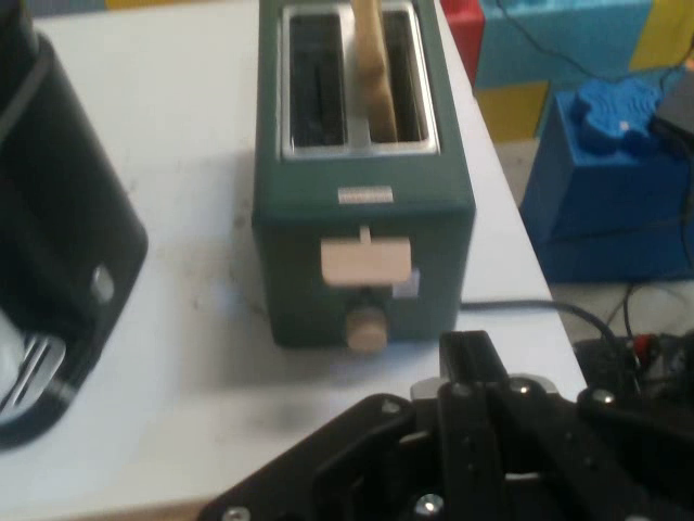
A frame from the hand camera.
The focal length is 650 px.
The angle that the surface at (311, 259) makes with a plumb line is 0°.
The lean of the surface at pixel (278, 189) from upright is 89°.
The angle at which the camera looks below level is 54°.
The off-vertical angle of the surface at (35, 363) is 63°.
